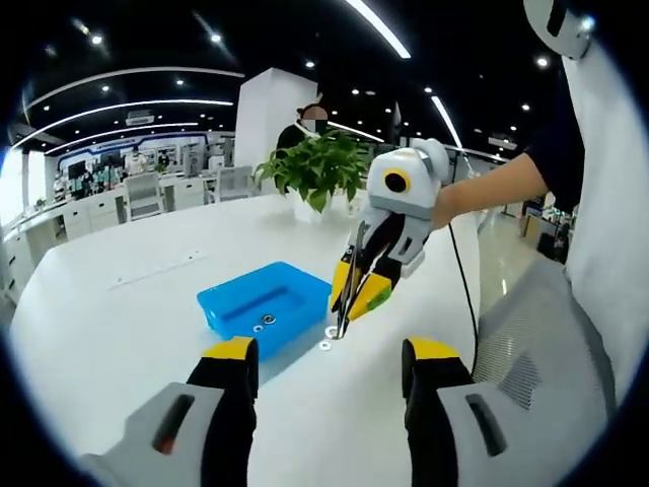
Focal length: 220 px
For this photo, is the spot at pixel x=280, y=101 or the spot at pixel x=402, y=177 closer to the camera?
The spot at pixel x=402, y=177

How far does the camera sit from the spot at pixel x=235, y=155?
~3.47m

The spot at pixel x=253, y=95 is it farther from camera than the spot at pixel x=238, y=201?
Yes

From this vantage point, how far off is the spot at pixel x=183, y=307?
~0.29m

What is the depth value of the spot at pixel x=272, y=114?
~2.86m

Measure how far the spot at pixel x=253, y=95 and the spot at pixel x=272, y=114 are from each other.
~0.65m

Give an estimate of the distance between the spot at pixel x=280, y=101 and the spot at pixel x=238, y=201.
~2.74m

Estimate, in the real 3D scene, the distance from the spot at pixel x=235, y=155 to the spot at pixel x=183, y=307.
~3.91m

